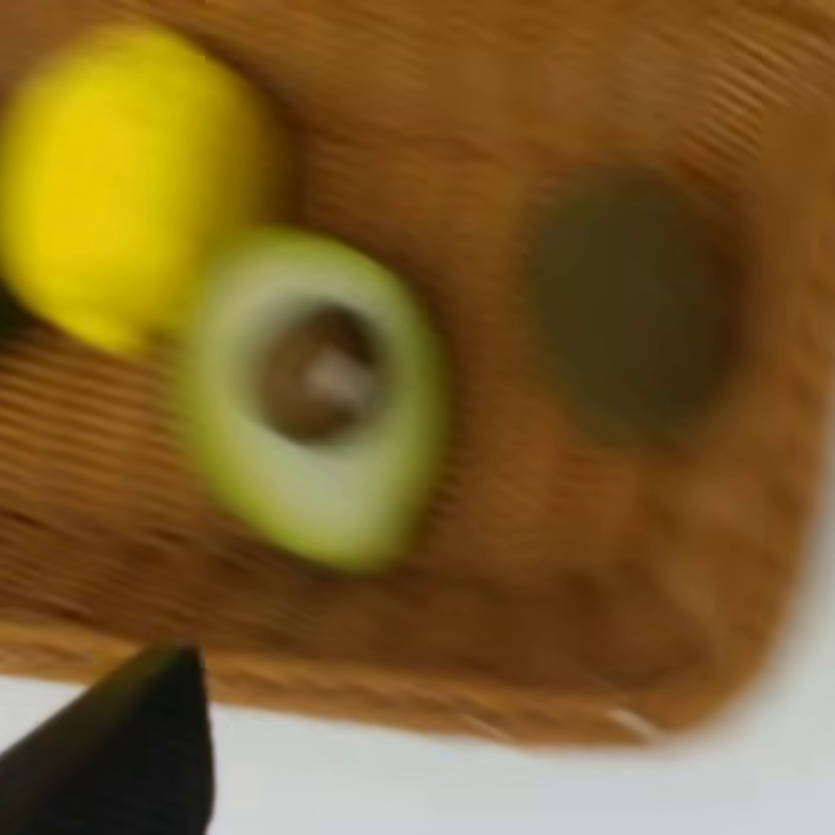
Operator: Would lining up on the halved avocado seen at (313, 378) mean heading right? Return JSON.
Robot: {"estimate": false}
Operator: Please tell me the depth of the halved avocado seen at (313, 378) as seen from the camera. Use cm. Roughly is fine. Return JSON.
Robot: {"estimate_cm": 27}
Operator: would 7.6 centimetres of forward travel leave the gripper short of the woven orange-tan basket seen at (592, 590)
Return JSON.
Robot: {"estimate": true}
